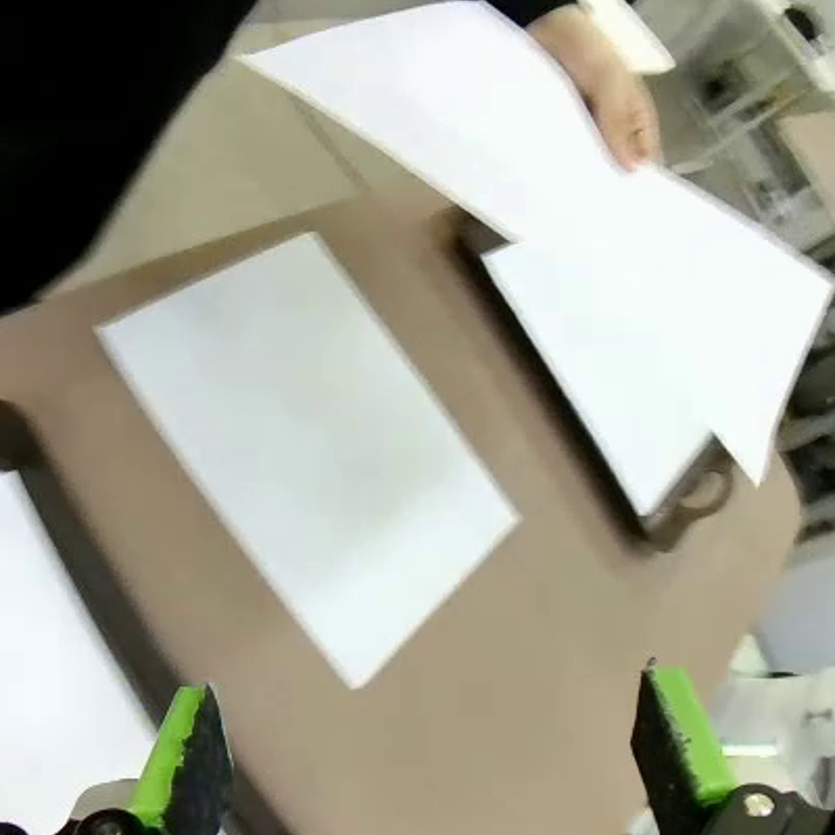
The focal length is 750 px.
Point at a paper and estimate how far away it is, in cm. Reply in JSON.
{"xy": [293, 408], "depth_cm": 53.7}
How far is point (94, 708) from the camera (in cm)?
39.0
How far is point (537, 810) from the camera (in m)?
0.537
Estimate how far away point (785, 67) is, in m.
3.483
